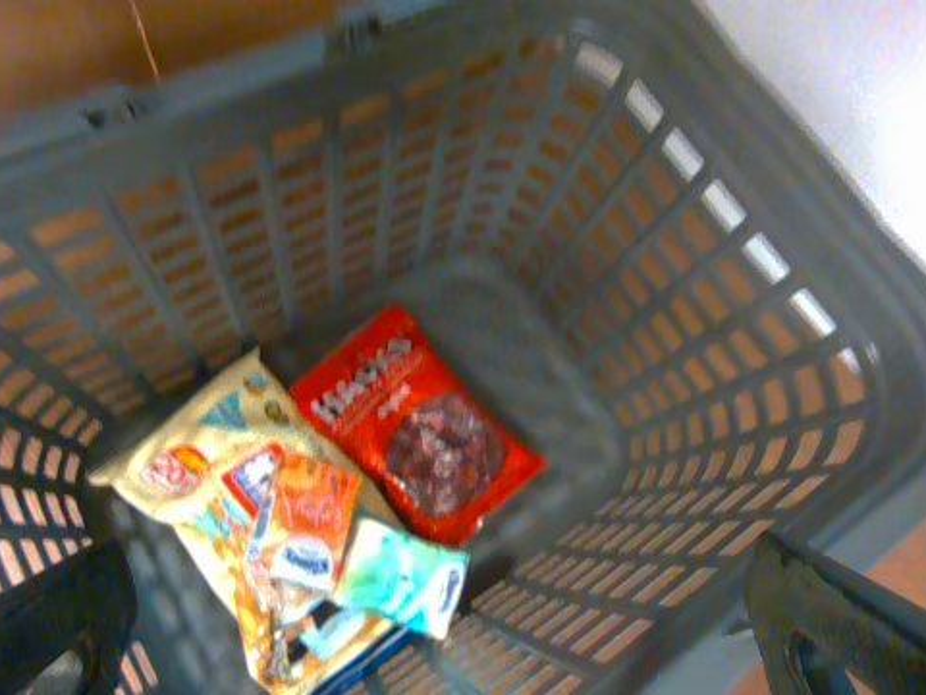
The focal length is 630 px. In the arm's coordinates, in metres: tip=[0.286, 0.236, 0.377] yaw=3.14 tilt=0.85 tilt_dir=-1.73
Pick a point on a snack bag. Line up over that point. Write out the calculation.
Snack bag: pixel (381, 396)
Going straight down, the gripper lands at: (352, 589)
Gap right in the image ≈ 0.013 m
Gap up in the image ≈ 0.129 m
Image right, in the arm's axes = (cos(yaw), sin(yaw)) = (cos(3.14), sin(3.14)) = (-1.000, 0.002)
Image up, in the arm's axes = (-sin(yaw), cos(yaw)) = (-0.002, -1.000)
Move = gap right × image right + gap up × image up = 0.013 × (-1.000, 0.002) + 0.129 × (-0.002, -1.000) = (-0.013, -0.129) m
New position = tip + move = (0.286, 0.236) + (-0.013, -0.129) = (0.273, 0.107) m
Distance to move = √((-0.013)² + (-0.129)²) = 0.130 m
Lined up before moving (within 0.02 m)? 0.130 ≥ 0.02, so no
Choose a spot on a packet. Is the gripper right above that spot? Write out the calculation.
Packet: pixel (402, 578)
Going straight down, the gripper lands at: (352, 589)
Gap right in the image ≈ 0.028 m
Gap up in the image ≈ 0.007 m
Image right, in the arm's axes = (cos(yaw), sin(yaw)) = (cos(3.14), sin(3.14)) = (-1.000, 0.002)
Image up, in the arm's axes = (-sin(yaw), cos(yaw)) = (-0.002, -1.000)
Move = gap right × image right + gap up × image up = 0.028 × (-1.000, 0.002) + 0.007 × (-0.002, -1.000) = (-0.028, -0.007) m
New position = tip + move = (0.286, 0.236) + (-0.028, -0.007) = (0.258, 0.229) m
Distance to move = √((-0.028)² + (-0.007)²) = 0.029 m
Lined up (within 0.02 m)? 0.029 ≥ 0.02, so no
